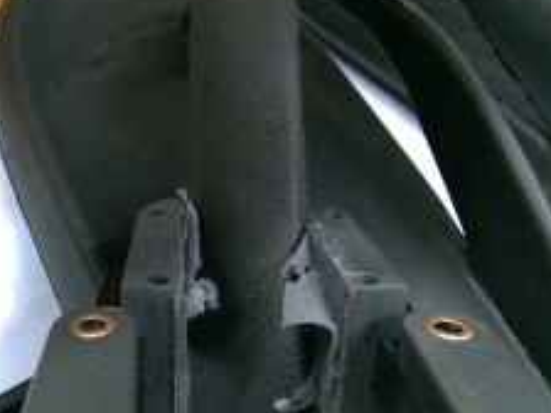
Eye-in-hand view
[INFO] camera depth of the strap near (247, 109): 10.4 cm
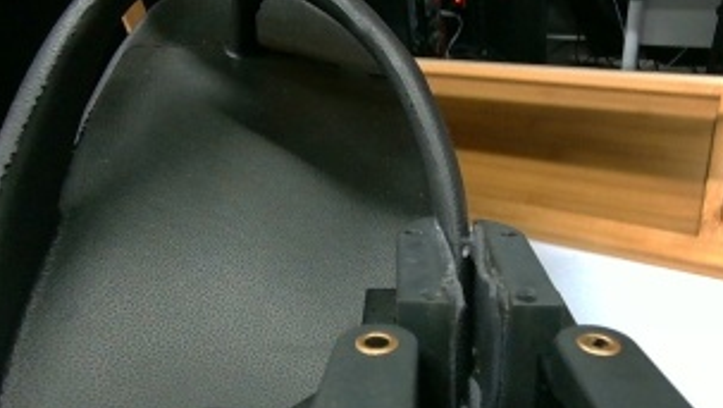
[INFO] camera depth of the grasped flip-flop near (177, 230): 16.9 cm
